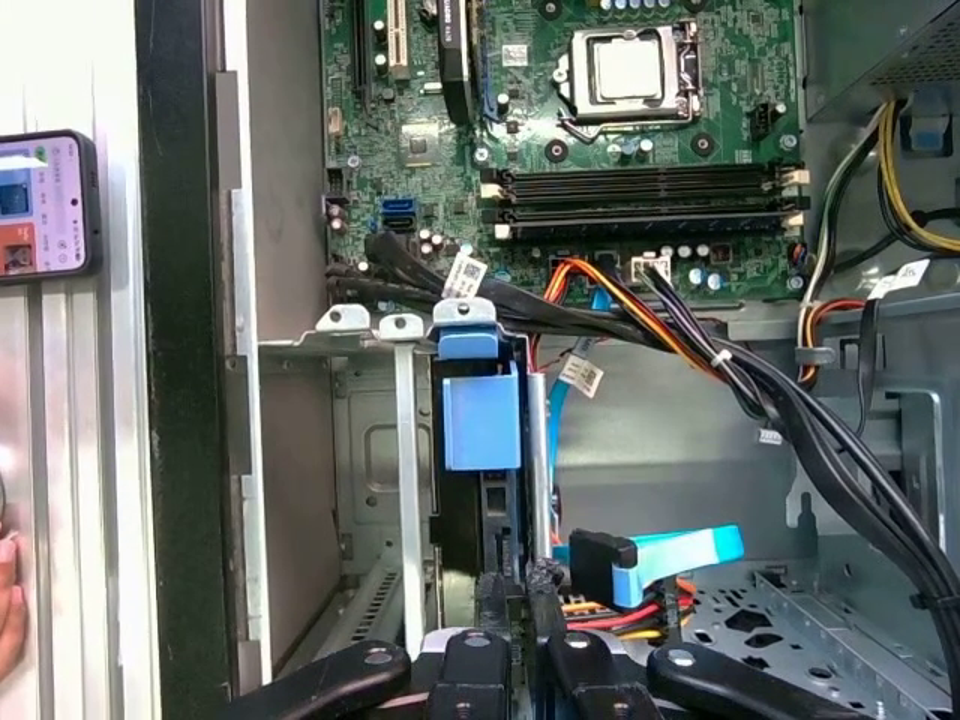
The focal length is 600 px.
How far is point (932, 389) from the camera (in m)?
0.22
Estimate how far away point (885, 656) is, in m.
0.23
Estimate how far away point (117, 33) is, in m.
0.33
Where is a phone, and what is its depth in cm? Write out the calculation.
Position in the image: (51, 233)
Endpoints: (50, 132), (50, 276)
Size in pixels = 276 − 132 = 144 px
Physical size ≈ 7.8 cm
Depth = focal length × physical size ÷ size in pixels = 600 × 7.8 ÷ 144 = 32.5 cm
